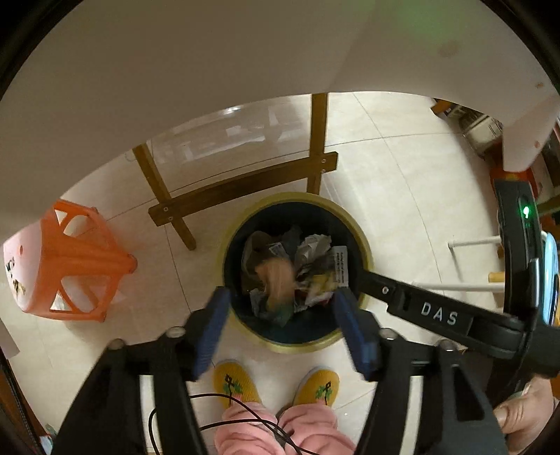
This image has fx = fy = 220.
- range to the surface at (228, 115) (inches): 23
- the surface at (205, 120) camera range (inches): 23
- the surface at (140, 243) depth value (inches): 20
